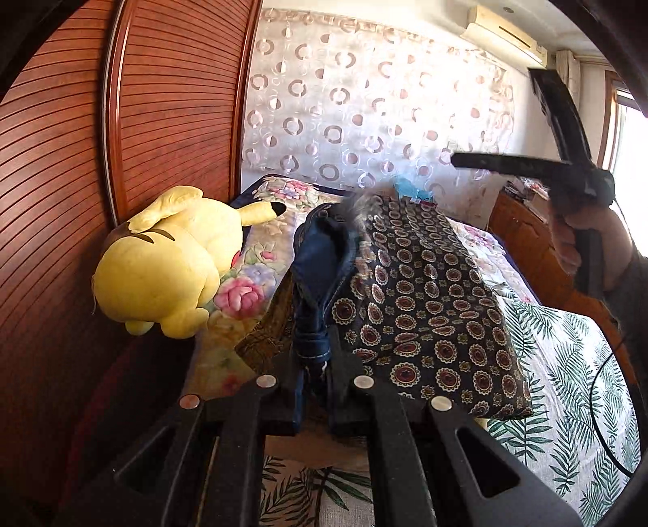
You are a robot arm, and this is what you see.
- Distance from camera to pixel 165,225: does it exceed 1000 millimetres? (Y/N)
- N
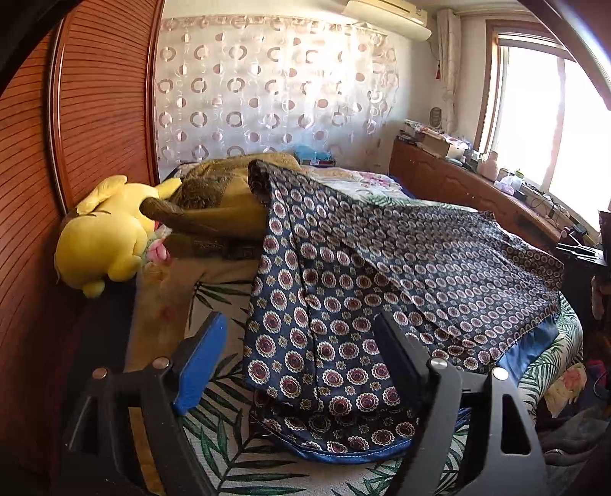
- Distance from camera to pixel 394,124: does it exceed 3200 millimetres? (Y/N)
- N
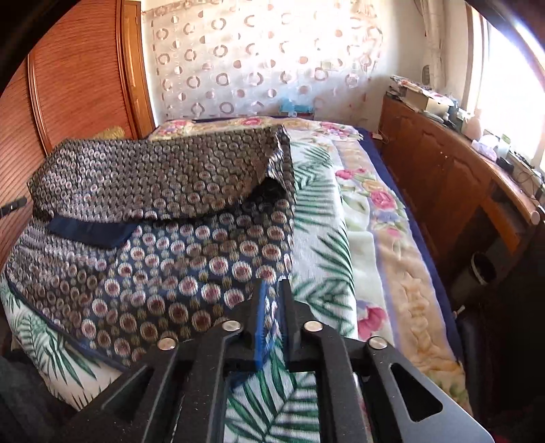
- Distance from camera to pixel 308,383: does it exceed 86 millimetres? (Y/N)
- Y
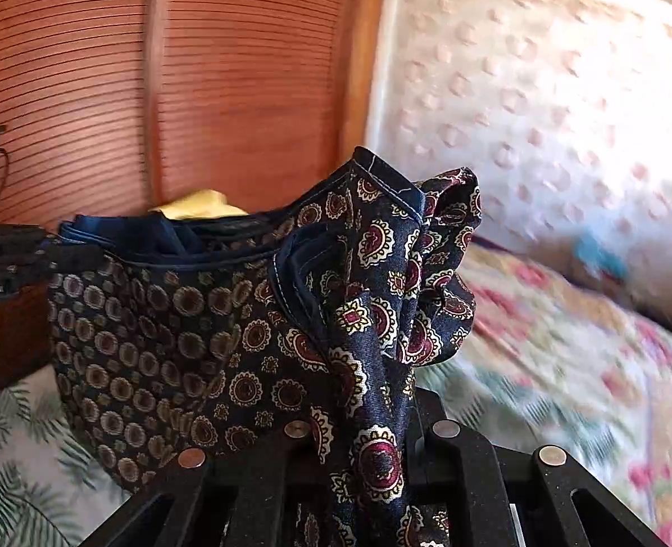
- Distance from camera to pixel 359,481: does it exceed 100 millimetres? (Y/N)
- N
